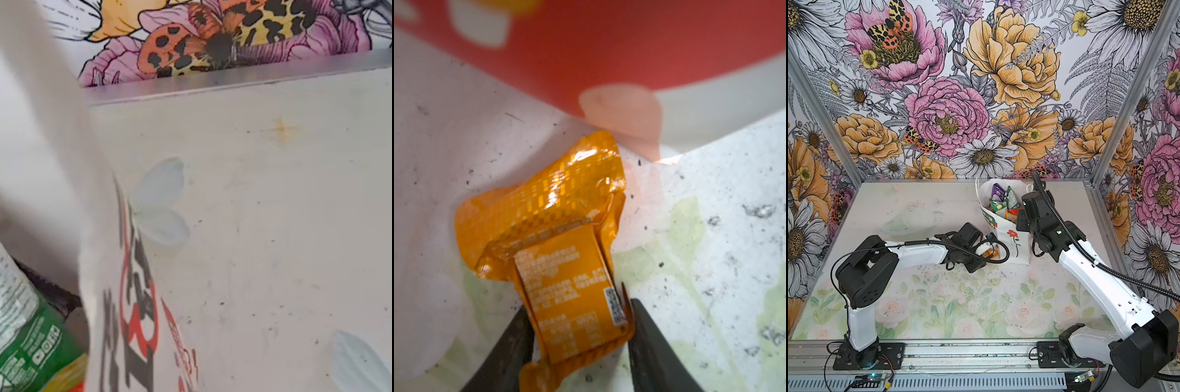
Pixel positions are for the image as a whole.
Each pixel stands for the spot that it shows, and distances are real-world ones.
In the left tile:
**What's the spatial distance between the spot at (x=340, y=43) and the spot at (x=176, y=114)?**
Roughly 170 millimeters in a straight line.

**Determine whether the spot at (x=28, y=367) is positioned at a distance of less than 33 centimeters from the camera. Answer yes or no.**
yes

